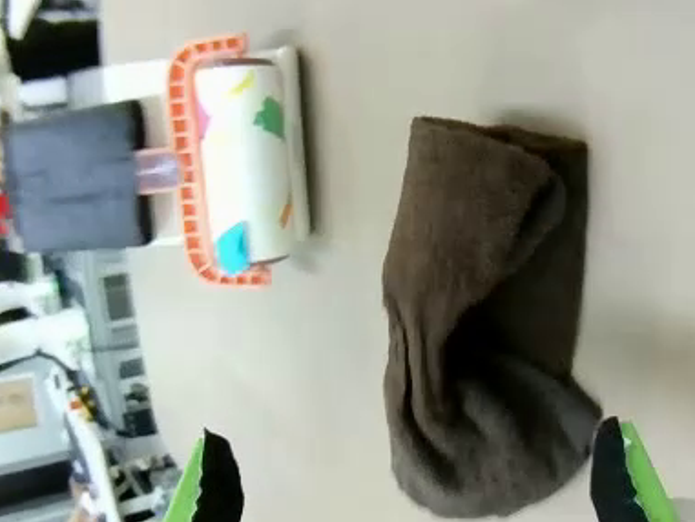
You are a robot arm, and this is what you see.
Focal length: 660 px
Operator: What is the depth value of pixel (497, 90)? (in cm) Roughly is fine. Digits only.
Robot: 24
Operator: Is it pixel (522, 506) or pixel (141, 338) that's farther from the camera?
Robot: pixel (141, 338)
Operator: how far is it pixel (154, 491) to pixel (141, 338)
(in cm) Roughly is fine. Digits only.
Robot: 170
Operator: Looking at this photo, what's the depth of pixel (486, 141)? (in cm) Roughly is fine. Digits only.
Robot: 21
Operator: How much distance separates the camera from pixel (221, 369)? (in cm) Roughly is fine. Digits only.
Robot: 56
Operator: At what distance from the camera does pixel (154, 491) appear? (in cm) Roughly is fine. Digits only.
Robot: 226
